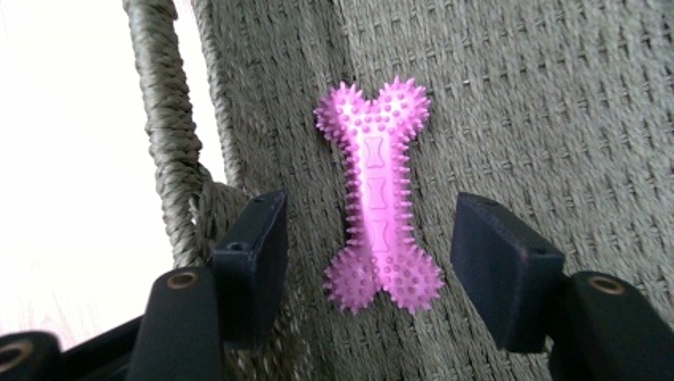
Input: please estimate depth for the pink bone at <377, 199>
A rough figure will do.
Output: The pink bone at <377, 199> sits about 7 inches away.
Input: The spot at pixel <131, 259> — depth? A rough figure will do.
Output: Estimated at 9 inches.
Input: Say the depth of the spot at pixel <182, 50>. A rough figure will do.
Output: 9 inches from the camera.
Input: What's the distance from my viewpoint to the spot at pixel <167, 27>? A rough figure will do.
Output: 4 inches, roughly.
Input: Tell me how far into the scene the spot at pixel <277, 281> sits, measured from the camera. A rough figure will do.
Output: It's roughly 3 inches from the lens.
Input: At what distance from the camera does the spot at pixel <579, 16> appear? A rough figure will do.
Output: It's roughly 7 inches from the lens.
